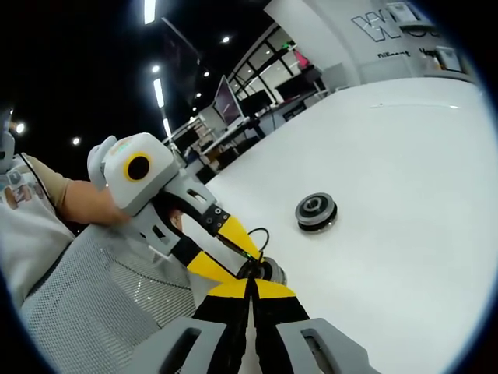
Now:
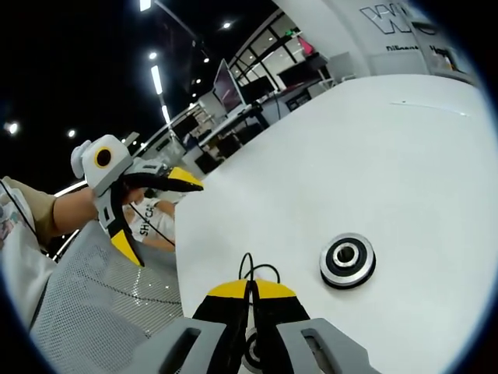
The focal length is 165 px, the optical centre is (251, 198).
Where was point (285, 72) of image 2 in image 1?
[282, 86]
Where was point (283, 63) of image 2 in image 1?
[280, 76]
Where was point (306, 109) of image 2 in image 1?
[299, 120]
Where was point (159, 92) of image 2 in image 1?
[160, 105]
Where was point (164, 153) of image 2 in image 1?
hidden
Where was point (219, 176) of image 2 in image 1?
[221, 180]
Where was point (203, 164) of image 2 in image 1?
[204, 177]
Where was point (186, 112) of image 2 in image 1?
[186, 126]
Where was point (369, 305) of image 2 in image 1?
[342, 252]
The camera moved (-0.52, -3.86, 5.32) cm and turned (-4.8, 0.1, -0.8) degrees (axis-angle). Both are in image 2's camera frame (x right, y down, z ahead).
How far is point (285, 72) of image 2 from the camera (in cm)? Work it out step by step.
Same point in image 1: (282, 86)
Lens distortion: too large to triangulate
Depth by eye ≈ 201.0 cm
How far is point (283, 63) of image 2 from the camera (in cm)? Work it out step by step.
Same point in image 1: (280, 76)
Lens distortion: too large to triangulate
Depth by eye ≈ 230.8 cm
